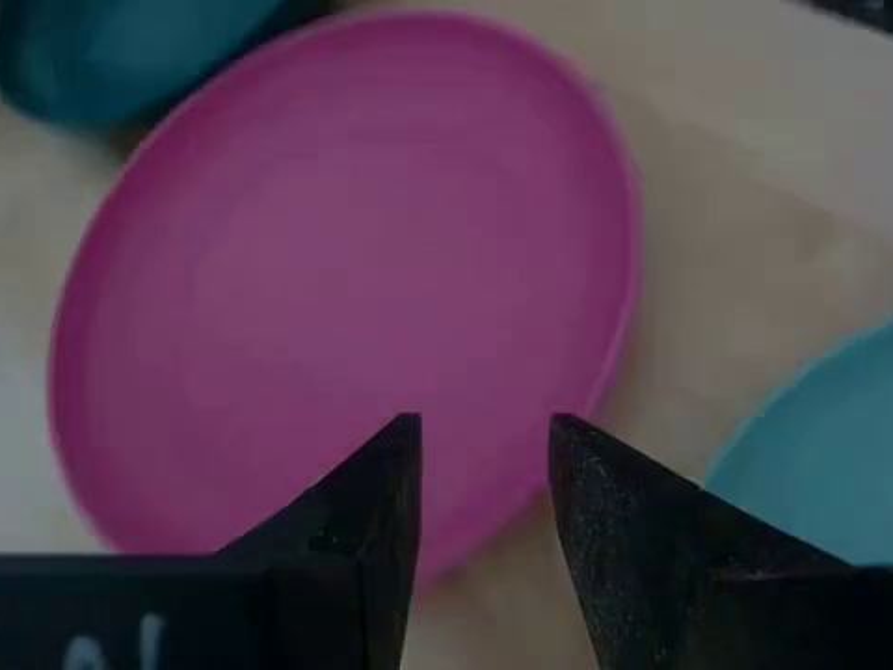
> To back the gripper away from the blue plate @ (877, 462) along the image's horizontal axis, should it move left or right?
Left.
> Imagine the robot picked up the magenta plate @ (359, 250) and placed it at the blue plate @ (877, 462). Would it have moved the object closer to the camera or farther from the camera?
Closer.
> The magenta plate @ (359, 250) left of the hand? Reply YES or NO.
YES.
